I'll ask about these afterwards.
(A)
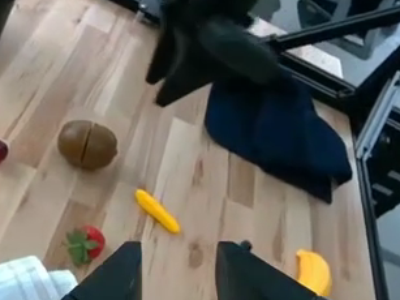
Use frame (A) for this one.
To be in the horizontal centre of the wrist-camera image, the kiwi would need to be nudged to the right.
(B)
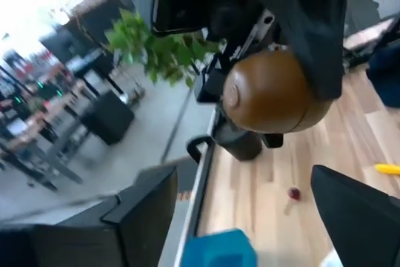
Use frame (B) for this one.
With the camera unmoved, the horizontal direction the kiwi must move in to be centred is left.
